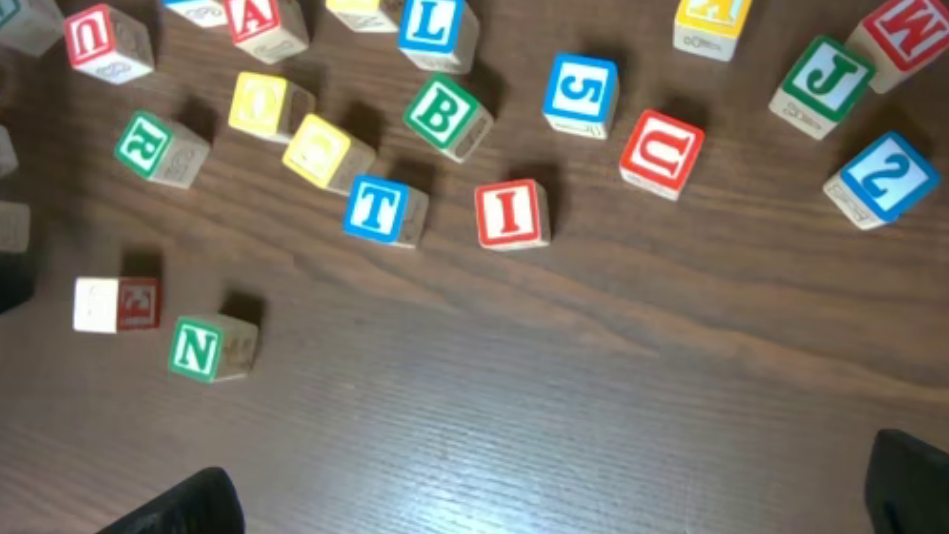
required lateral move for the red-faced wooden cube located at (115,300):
Left.
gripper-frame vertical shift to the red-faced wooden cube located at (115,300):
Down: 8.3 centimetres.
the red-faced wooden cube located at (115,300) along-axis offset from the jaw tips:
23.1 centimetres.
